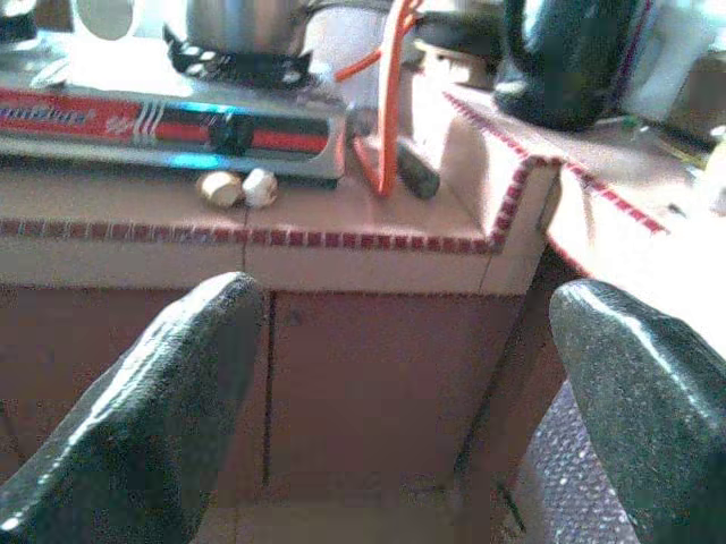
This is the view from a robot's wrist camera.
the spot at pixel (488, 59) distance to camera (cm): 70.8
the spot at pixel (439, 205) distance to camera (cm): 58.2
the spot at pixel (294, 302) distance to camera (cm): 57.8
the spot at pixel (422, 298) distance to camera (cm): 60.4
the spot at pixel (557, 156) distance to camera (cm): 48.7
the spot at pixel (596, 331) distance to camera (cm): 8.4
